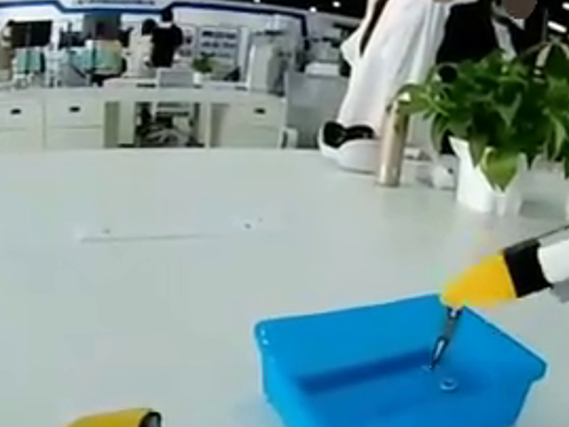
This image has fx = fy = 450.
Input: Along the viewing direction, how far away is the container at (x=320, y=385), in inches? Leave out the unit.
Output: 12.4
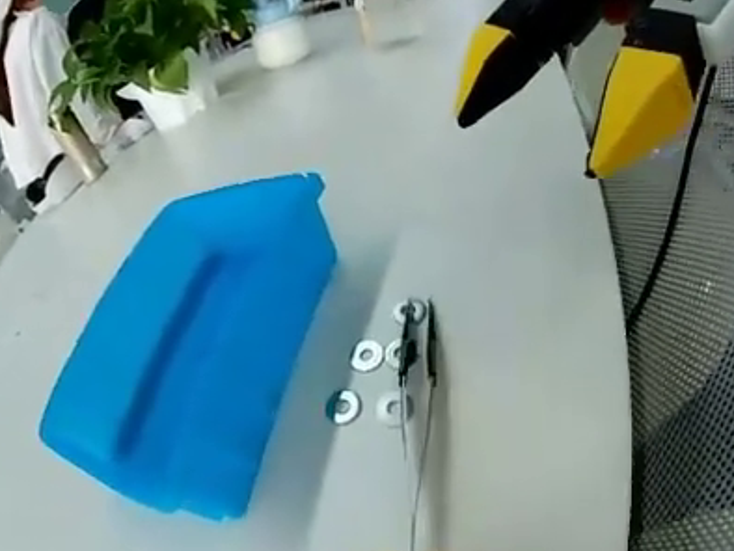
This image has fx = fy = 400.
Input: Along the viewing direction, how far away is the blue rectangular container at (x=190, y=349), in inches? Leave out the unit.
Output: 8.6
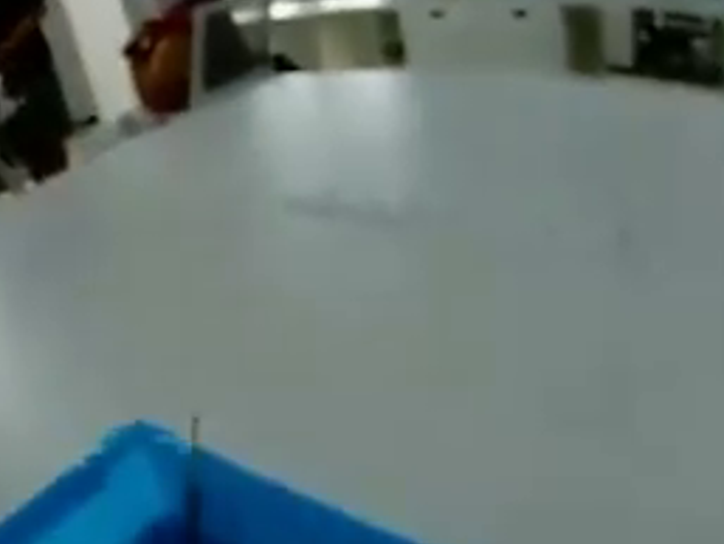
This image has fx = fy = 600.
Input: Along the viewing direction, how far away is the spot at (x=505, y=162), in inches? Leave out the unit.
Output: 23.6
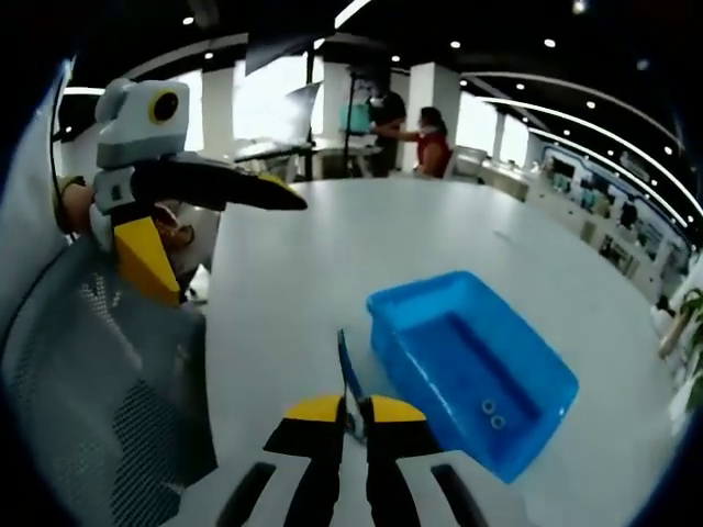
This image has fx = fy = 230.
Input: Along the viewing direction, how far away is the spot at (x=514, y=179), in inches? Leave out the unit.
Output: 87.8
